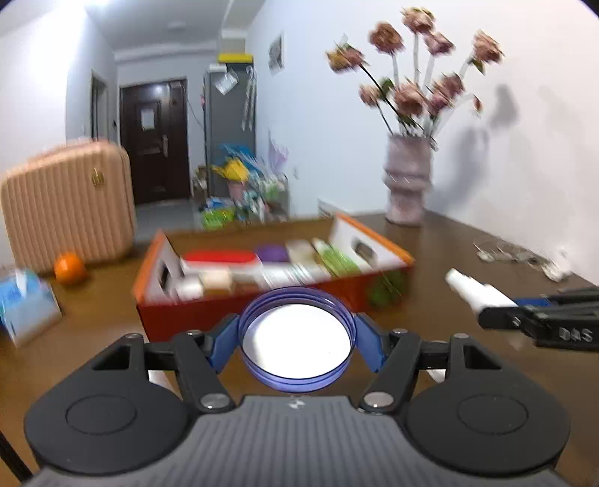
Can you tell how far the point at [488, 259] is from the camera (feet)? 1.6 ft
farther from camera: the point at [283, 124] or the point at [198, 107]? The point at [198, 107]
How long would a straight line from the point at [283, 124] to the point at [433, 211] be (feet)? 5.4 ft
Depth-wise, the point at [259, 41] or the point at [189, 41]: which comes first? The point at [259, 41]
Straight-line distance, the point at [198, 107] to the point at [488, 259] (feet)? 15.5 ft
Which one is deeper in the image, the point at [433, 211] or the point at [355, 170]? The point at [355, 170]
